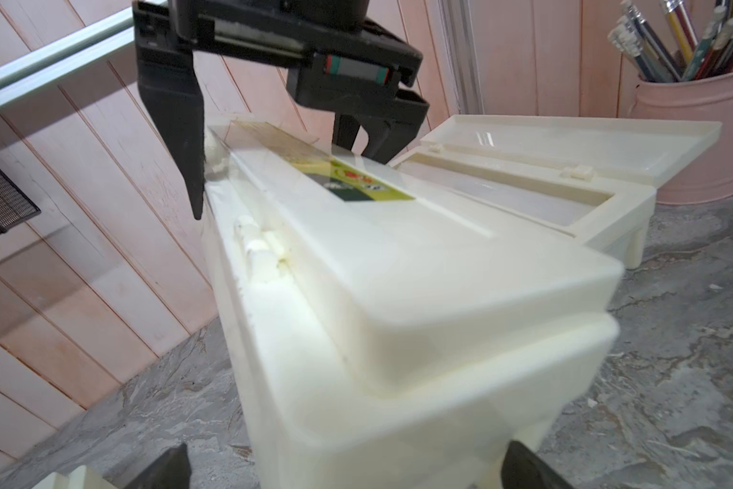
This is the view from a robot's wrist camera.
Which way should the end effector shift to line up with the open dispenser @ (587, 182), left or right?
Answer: right
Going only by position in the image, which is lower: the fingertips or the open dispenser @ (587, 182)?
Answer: the fingertips
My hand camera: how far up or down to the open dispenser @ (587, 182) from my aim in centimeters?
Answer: up 3
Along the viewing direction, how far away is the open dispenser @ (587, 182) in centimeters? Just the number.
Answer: 28
